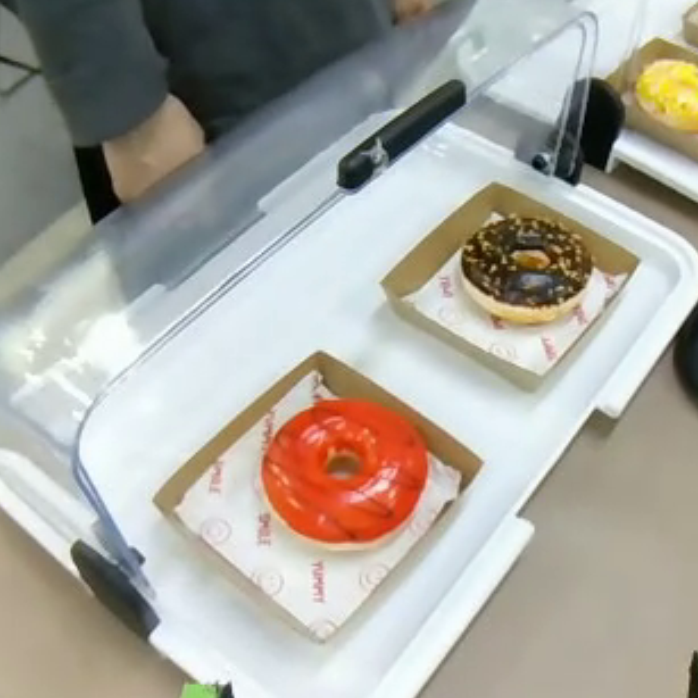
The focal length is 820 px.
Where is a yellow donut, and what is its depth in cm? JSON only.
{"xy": [678, 94], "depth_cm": 69.4}
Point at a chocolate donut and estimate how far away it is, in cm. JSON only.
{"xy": [526, 269], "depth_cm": 56.4}
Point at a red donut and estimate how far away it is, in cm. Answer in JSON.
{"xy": [344, 469], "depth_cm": 47.1}
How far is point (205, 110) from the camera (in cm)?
70.5
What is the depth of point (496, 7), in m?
0.463
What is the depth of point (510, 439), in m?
0.509
